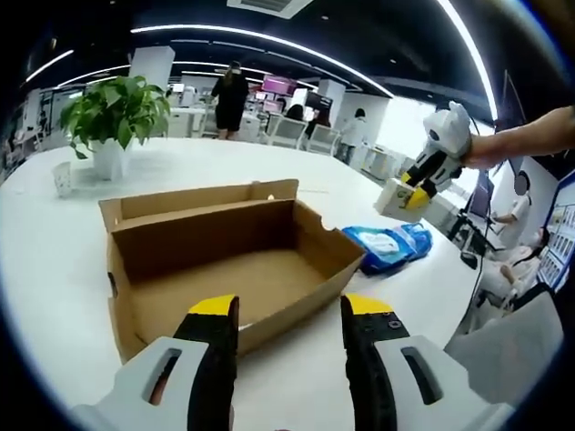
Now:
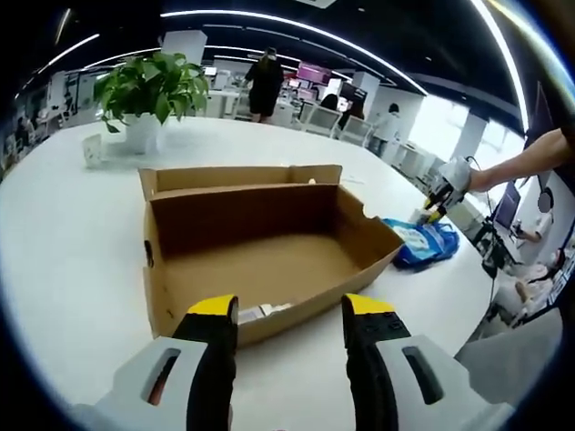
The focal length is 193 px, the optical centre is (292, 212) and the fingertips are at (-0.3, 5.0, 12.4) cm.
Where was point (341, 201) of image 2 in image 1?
[298, 215]
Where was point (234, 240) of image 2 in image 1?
[197, 263]
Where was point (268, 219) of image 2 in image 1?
[228, 240]
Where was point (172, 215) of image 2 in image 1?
[135, 244]
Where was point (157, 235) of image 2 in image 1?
[122, 264]
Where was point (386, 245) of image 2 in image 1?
[348, 254]
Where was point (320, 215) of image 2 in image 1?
[281, 231]
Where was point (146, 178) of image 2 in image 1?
[109, 209]
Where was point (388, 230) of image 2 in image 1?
[348, 240]
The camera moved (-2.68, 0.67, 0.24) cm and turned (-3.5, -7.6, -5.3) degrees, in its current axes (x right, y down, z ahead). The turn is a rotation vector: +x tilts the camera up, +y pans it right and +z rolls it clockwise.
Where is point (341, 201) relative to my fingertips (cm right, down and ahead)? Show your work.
Match in image 1: (298, 215)
Lens distortion: too large to triangulate
Depth: about 31.6 cm
Right of the camera: about 8.3 cm
Down from the camera: about -1.9 cm
From the fingertips = (right, down, depth) - fingertips = (8.3, -1.9, 31.6) - (-0.3, 5.0, 12.4) = (8.6, -6.9, 19.2) cm
Would closing now pinch that exact spot? no
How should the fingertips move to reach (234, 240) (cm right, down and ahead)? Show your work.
Match in image 1: (197, 263)
Lens distortion: too large to triangulate
Depth: about 27.2 cm
Right of the camera: about -8.5 cm
Down from the camera: about 4.1 cm
From the fingertips = (right, down, depth) - fingertips = (-8.5, 4.1, 27.2) - (-0.3, 5.0, 12.4) = (-8.2, -0.9, 14.8) cm
Would closing now pinch that exact spot? no
